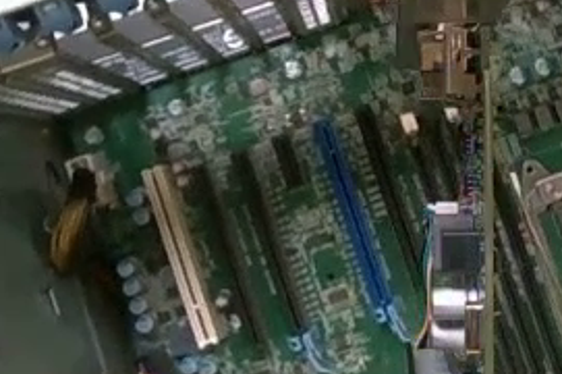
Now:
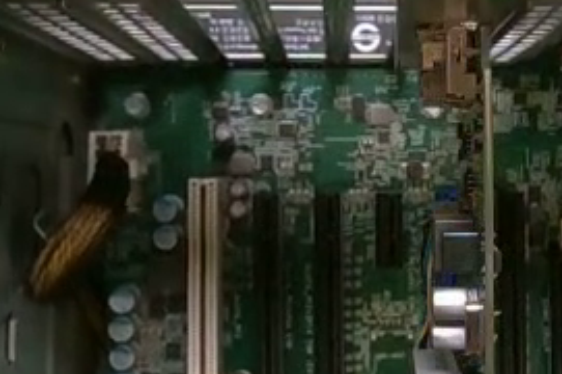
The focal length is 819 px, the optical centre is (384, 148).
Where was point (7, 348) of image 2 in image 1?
[53, 306]
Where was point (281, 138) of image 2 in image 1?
[197, 125]
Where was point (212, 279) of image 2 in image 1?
[180, 234]
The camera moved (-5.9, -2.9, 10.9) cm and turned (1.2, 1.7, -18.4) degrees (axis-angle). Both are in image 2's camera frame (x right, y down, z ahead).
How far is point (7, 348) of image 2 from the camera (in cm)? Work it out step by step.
Same point in image 1: (53, 306)
Lens distortion: small
Without the rotation = (53, 306) rotated by (-1.2, -1.7, 18.4) degrees = (-13, 207)
Disparity in y = 207 − 348 = -141 px
Pixels from centre = 207 − 148 = 59 px
Depth = (focal length × move down − pixels from centre × move ahead) ÷ disparity = (819 × (-2.9) − 59 × 10.9) ÷ (-141) = (-2375.1 − 643.1) ÷ (-141) = -3018.2 ÷ (-141) = 21.4 cm
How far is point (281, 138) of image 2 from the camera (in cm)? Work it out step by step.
Same point in image 1: (197, 125)
Lens distortion: small
Without the rotation = (197, 125) rotated by (-1.2, -1.7, 18.4) degrees = (186, 80)
Disparity in x = 186 − 281 = -95 px
Pixels from centre = 186 − 384 = -198 px
Depth = (focal length × move right − pixels from centre × move ahead) ÷ disparity = (819 × (-5.9) − (-198) × 10.9) ÷ (-95) = (-4832.1 − (-2158.2)) ÷ (-95) = -2673.9 ÷ (-95) = 28.1 cm
